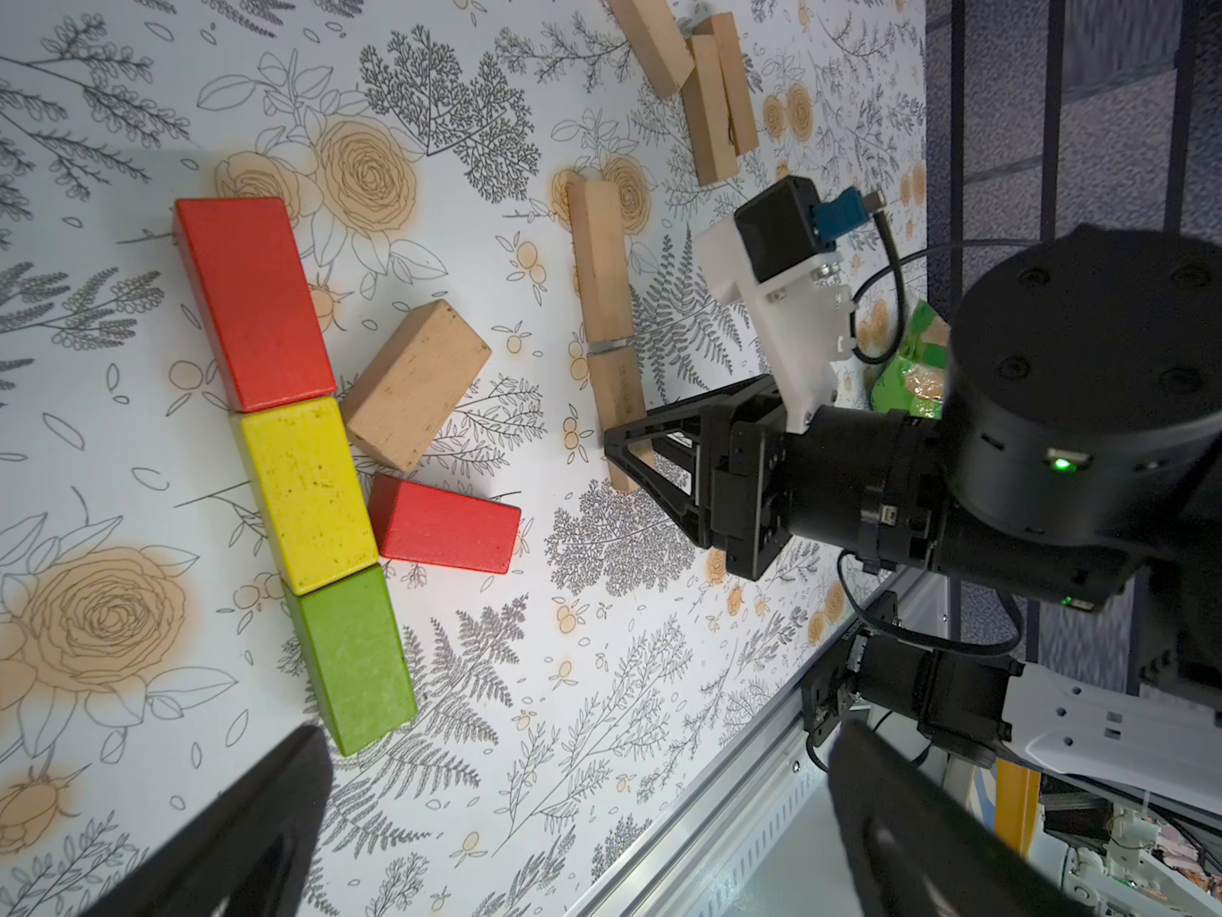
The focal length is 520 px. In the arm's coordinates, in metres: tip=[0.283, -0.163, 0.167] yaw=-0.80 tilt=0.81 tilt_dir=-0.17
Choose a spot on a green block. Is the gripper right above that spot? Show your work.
Green block: at (351, 656)
Spot straight below the gripper: (359, 599)
Gap right in the picture: about -0.003 m
Gap up in the picture: about -0.018 m
Picture right, in the arm's axes = (cos(yaw), sin(yaw)) = (cos(-0.80), sin(-0.80)) = (0.697, -0.717)
Picture up, in the arm's axes = (-sin(yaw), cos(yaw)) = (0.717, 0.697)
Move = gap right * picture right + gap up * picture up = -0.003 * (0.697, -0.717) + (-0.018) * (0.717, 0.697) = (-0.015, -0.010) m
Goal = tip + move = (0.283, -0.163) + (-0.015, -0.010) = (0.268, -0.173) m
Length of the move = sqrt((-0.015)^2 + (-0.010)^2) = 0.018 m
Lined up (within 0.02 m)? 0.018 < 0.02, so yes
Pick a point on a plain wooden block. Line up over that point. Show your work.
Plain wooden block: at (414, 384)
Spot straight below the gripper: (359, 599)
Gap right in the picture: about 0.020 m
Gap up in the picture: about 0.074 m
Picture right, in the arm's axes = (cos(yaw), sin(yaw)) = (cos(-0.80), sin(-0.80)) = (0.697, -0.717)
Picture up, in the arm's axes = (-sin(yaw), cos(yaw)) = (0.717, 0.697)
Move = gap right * picture right + gap up * picture up = 0.020 * (0.697, -0.717) + 0.074 * (0.717, 0.697) = (0.067, 0.037) m
Goal = tip + move = (0.283, -0.163) + (0.067, 0.037) = (0.350, -0.126) m
Length of the move = sqrt(0.067^2 + 0.037^2) = 0.077 m
Lined up already (within 0.02 m)? 0.077 >= 0.02, so no
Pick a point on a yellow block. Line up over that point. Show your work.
Yellow block: at (307, 491)
Spot straight below the gripper: (359, 599)
Gap right in the picture: about -0.018 m
Gap up in the picture: about 0.038 m
Picture right, in the arm's axes = (cos(yaw), sin(yaw)) = (cos(-0.80), sin(-0.80)) = (0.697, -0.717)
Picture up, in the arm's axes = (-sin(yaw), cos(yaw)) = (0.717, 0.697)
Move = gap right * picture right + gap up * picture up = -0.018 * (0.697, -0.717) + 0.038 * (0.717, 0.697) = (0.015, 0.039) m
Goal = tip + move = (0.283, -0.163) + (0.015, 0.039) = (0.298, -0.124) m
Length of the move = sqrt(0.015^2 + 0.039^2) = 0.042 m
Lined up already (within 0.02 m)? 0.042 >= 0.02, so no
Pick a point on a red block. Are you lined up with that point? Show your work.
Red block: at (252, 302)
Spot straight below the gripper: (359, 599)
Gap right in the picture: about -0.032 m
Gap up in the picture: about 0.094 m
Picture right, in the arm's axes = (cos(yaw), sin(yaw)) = (cos(-0.80), sin(-0.80)) = (0.697, -0.717)
Picture up, in the arm's axes = (-sin(yaw), cos(yaw)) = (0.717, 0.697)
Move = gap right * picture right + gap up * picture up = -0.032 * (0.697, -0.717) + 0.094 * (0.717, 0.697) = (0.045, 0.088) m
Goal = tip + move = (0.283, -0.163) + (0.045, 0.088) = (0.328, -0.075) m
Length of the move = sqrt(0.045^2 + 0.088^2) = 0.099 m
Lined up (within 0.02 m)? 0.099 >= 0.02, so no
